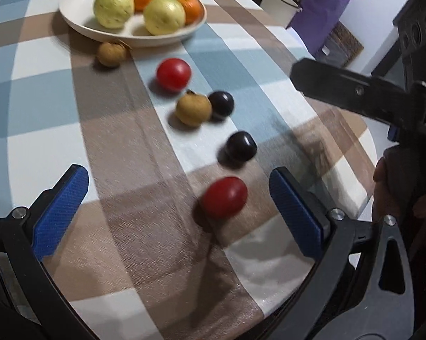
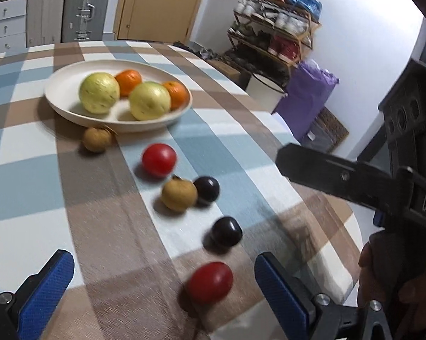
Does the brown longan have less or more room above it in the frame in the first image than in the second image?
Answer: less
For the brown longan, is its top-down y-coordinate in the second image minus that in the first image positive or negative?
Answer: positive
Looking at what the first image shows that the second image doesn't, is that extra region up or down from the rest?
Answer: down
